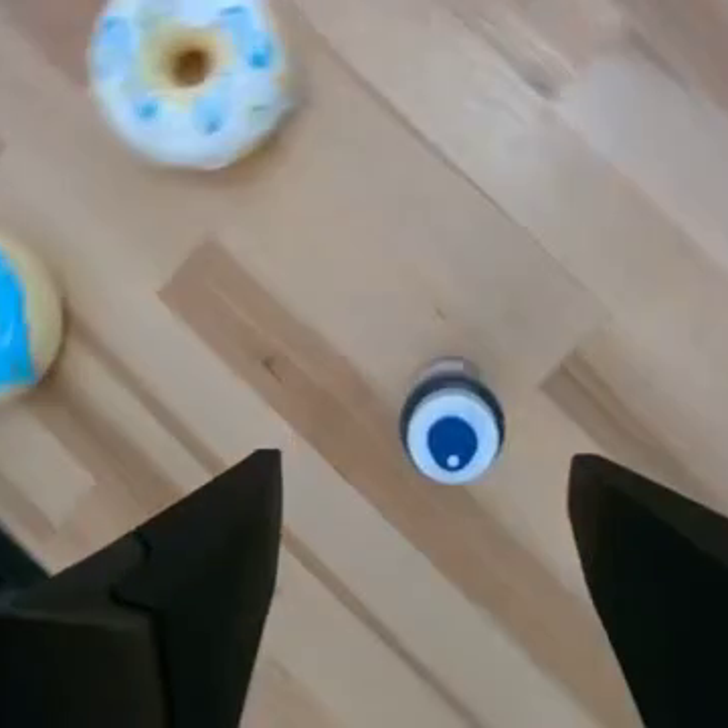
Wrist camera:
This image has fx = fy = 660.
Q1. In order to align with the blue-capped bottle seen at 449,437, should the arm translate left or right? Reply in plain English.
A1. Right, no doubt.

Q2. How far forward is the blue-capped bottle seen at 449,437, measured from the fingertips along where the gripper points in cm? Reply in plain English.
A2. Around 7.9 centimetres forward.

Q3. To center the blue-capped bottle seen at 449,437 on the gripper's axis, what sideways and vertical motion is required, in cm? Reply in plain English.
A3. Move 1.3 centimetres right and 3.2 centimetres down.

